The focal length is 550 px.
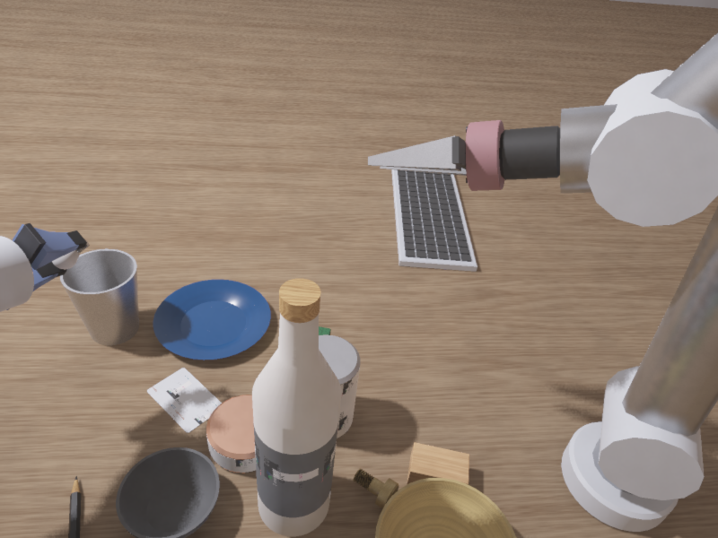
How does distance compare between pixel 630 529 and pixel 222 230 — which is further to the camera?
pixel 222 230

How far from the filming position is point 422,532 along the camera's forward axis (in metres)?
0.569

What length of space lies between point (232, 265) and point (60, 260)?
346 millimetres

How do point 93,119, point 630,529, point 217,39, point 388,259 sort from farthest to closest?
point 217,39 > point 93,119 > point 388,259 > point 630,529

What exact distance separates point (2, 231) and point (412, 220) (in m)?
0.686

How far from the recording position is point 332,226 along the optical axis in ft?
3.240

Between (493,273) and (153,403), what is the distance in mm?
561

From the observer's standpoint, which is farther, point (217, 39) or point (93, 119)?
point (217, 39)

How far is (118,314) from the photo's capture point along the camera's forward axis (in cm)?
69.5

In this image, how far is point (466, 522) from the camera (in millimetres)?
572

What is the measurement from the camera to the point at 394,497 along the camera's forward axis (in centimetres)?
55.3

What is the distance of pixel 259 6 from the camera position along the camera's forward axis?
203.6cm

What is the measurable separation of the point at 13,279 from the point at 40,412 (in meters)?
0.250

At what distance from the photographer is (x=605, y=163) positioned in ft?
1.354

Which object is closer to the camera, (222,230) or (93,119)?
(222,230)

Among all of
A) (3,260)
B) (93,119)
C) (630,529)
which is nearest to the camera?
(3,260)

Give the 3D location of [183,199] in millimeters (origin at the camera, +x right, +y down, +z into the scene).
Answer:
(-323, -128, 1012)

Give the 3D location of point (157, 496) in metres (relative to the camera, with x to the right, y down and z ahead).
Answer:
(-0.211, 0.238, 0.574)

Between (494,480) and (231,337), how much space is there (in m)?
0.383

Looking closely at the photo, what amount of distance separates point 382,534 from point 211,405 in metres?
0.260

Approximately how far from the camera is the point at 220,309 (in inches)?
31.27

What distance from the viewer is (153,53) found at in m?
1.571

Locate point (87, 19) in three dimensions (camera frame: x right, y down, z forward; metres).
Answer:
(-0.865, -0.797, 1.751)
